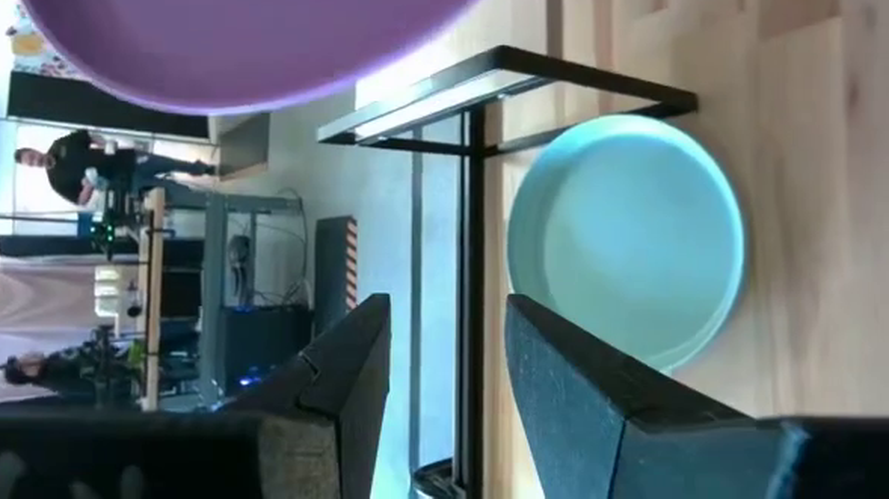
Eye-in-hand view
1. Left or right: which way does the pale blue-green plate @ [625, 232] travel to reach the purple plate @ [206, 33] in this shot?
left
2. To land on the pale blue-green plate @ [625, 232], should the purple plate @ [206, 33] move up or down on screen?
down
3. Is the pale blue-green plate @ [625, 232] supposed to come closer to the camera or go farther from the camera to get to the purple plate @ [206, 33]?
closer
